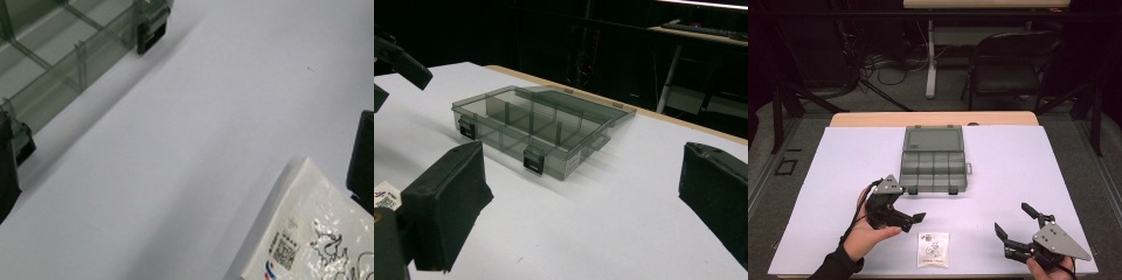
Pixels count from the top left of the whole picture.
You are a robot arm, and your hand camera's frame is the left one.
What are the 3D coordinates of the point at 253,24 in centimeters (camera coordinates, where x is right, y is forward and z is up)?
(5.1, 26.7, 8.9)

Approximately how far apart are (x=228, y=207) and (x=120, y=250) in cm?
6.1

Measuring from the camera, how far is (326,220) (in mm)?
192

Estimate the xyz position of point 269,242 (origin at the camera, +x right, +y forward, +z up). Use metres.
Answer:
(0.040, 0.175, -0.050)

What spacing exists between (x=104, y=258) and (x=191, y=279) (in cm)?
4.3

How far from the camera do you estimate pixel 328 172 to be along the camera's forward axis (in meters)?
0.214

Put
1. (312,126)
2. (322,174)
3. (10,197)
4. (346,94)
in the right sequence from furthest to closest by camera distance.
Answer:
(346,94) > (312,126) > (322,174) > (10,197)

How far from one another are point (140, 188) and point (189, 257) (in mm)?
42

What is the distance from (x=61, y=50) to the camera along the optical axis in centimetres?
21.7

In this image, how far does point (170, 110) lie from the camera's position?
0.212 m

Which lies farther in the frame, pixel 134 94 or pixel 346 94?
pixel 346 94

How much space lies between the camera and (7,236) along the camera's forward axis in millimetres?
158

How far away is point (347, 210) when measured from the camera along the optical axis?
19.7cm

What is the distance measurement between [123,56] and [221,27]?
0.269 ft

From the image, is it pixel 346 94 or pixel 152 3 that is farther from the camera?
pixel 346 94

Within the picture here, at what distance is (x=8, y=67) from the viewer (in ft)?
0.663

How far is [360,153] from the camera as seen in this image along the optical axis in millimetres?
89
